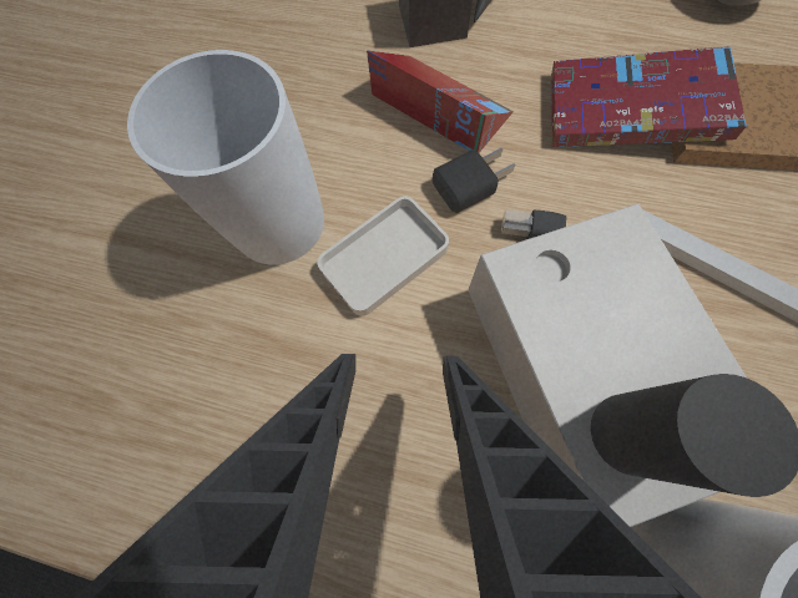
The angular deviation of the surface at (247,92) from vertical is 1°.
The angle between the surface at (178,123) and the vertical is 1°.
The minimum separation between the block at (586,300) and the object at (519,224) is 0.8 centimetres.
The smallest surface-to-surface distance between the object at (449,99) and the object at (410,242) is 5.3 centimetres.
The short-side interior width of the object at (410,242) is 3.7 centimetres.
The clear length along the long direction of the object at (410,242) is 6.2 centimetres.
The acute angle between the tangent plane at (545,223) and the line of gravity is 88°.
